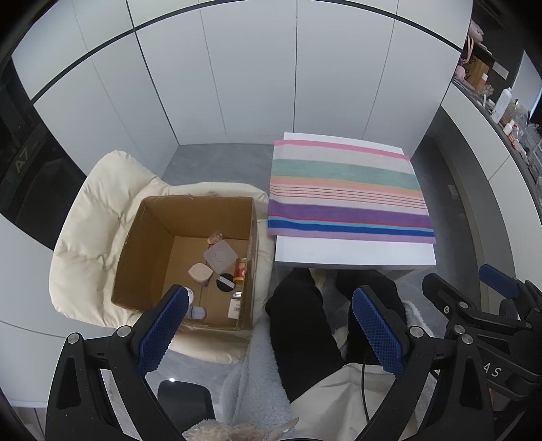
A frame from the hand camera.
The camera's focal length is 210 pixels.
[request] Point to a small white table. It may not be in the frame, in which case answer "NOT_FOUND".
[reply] [352, 251]
